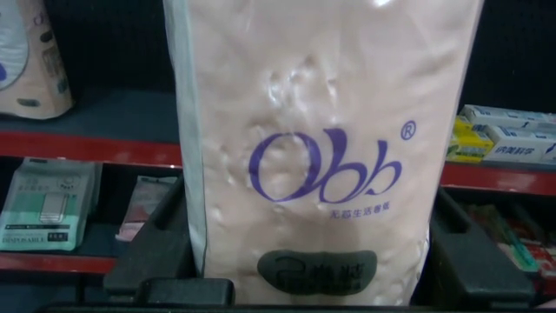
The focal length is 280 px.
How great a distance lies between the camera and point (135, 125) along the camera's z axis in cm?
45.8

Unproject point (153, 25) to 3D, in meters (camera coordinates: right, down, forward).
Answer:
(-0.215, -0.228, 0.488)

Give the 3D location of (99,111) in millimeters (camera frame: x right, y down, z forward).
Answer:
(-297, -77, 471)

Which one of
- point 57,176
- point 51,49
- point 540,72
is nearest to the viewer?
point 51,49

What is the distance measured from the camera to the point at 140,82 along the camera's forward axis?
0.54 meters

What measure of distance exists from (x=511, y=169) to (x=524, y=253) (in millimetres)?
545

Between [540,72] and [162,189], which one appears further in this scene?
[162,189]

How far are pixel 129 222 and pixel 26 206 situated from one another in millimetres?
240

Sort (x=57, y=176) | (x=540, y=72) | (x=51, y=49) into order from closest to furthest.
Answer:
1. (x=51, y=49)
2. (x=540, y=72)
3. (x=57, y=176)

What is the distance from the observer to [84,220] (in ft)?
2.47

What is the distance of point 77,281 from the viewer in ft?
3.22

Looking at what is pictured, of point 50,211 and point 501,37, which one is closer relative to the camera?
point 501,37

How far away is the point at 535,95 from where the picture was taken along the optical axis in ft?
1.93

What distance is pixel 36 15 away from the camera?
387 mm

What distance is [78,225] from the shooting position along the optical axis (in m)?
0.73

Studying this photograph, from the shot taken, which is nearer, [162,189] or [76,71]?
[76,71]

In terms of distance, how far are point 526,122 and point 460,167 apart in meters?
0.18

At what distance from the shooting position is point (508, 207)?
3.331ft

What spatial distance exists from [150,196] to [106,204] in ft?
0.45

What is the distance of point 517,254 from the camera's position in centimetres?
85.5

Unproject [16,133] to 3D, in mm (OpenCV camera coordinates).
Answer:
(-382, -36, 413)

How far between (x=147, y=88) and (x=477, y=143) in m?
0.60

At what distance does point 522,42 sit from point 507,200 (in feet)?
2.37
